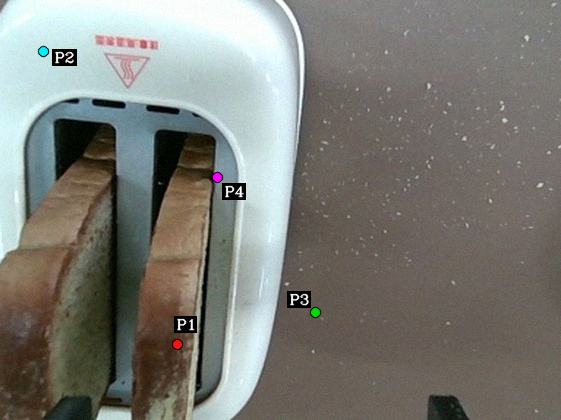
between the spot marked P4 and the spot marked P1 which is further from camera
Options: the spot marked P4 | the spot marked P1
the spot marked P4

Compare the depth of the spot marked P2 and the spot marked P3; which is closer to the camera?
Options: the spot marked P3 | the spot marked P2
the spot marked P2

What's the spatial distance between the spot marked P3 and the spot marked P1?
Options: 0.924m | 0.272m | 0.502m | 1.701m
0.272m

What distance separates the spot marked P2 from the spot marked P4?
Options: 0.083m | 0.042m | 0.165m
0.083m

